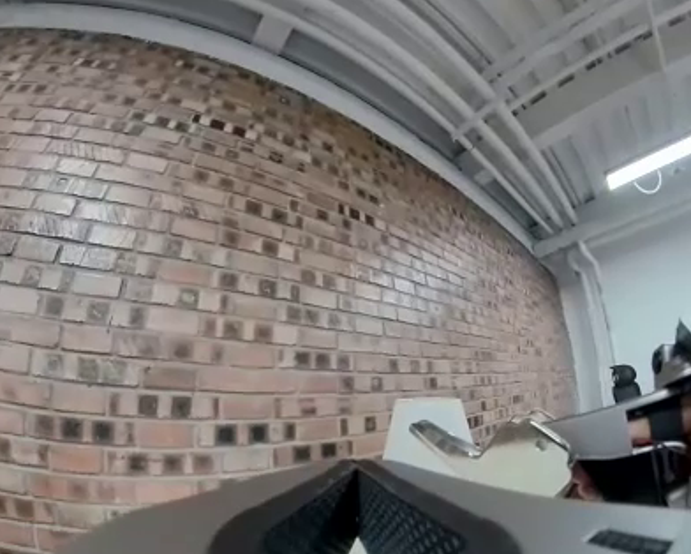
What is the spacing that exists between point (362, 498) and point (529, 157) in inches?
81.82

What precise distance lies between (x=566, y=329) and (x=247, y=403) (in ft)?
10.719

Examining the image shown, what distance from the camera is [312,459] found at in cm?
54.3

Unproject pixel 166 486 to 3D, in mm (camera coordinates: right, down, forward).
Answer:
(-357, 393, 356)

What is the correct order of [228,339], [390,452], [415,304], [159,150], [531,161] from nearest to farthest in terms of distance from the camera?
[390,452] → [228,339] → [159,150] → [415,304] → [531,161]

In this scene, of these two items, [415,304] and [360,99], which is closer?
[415,304]

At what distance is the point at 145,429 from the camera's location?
385 mm

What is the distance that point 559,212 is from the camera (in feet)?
6.572

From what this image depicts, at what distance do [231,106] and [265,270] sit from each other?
618mm

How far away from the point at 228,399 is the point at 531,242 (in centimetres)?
283.7

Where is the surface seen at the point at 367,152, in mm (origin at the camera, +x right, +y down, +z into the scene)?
(96, -552, 1157)

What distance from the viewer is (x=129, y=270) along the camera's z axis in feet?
1.591

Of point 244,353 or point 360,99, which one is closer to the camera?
point 244,353

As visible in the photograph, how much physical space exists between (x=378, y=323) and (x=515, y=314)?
1.197 m

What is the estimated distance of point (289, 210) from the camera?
0.792m

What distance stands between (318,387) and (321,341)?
0.403ft

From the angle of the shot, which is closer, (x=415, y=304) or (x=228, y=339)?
(x=228, y=339)

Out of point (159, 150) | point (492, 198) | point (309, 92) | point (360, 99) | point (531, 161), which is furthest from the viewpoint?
point (492, 198)

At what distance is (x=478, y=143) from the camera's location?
1607 millimetres

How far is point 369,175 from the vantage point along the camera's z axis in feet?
3.591

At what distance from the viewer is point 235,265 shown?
2.074ft

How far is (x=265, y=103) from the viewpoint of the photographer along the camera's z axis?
3.007 feet

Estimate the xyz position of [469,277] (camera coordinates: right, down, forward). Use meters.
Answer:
(0.628, -0.010, 1.291)
